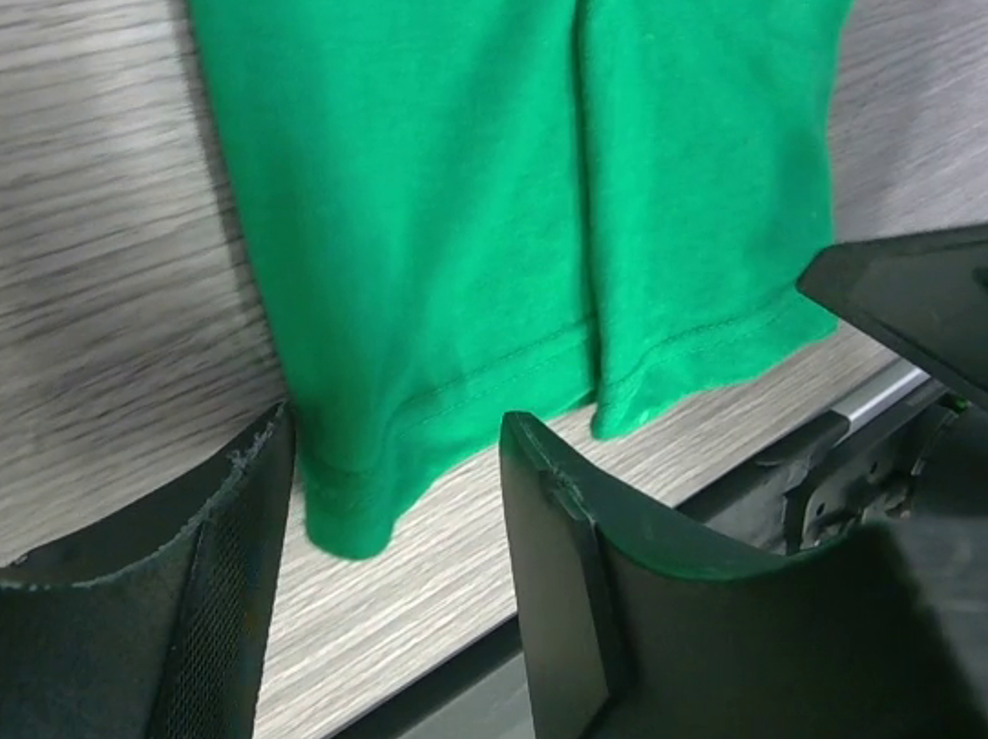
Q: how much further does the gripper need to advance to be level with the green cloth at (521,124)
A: 5.2 centimetres
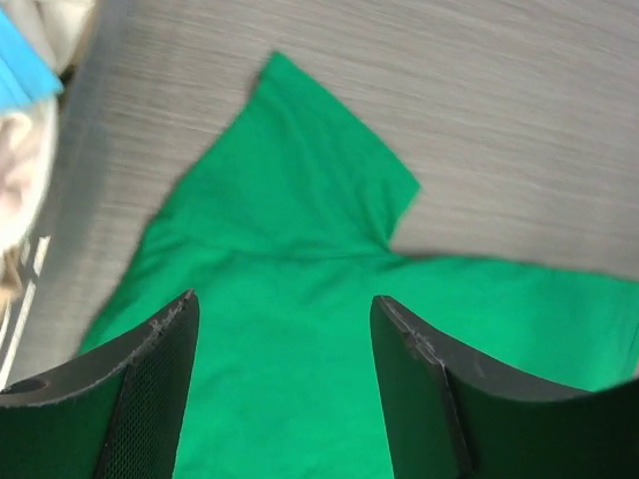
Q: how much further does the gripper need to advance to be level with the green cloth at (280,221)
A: 16.4 centimetres
